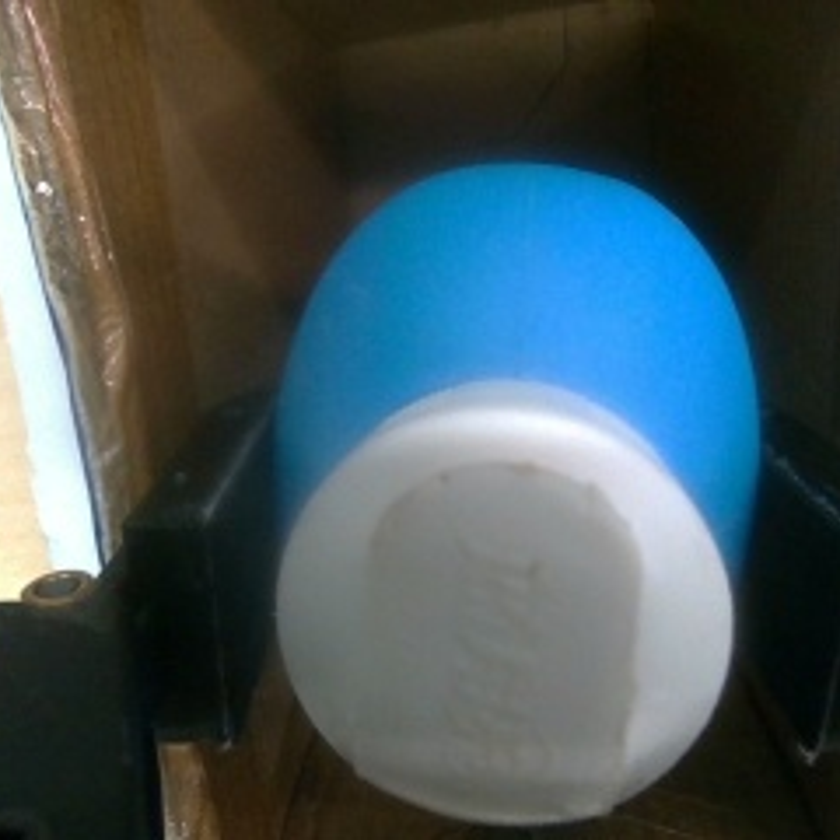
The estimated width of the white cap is 4cm.
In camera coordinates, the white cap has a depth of 7cm.
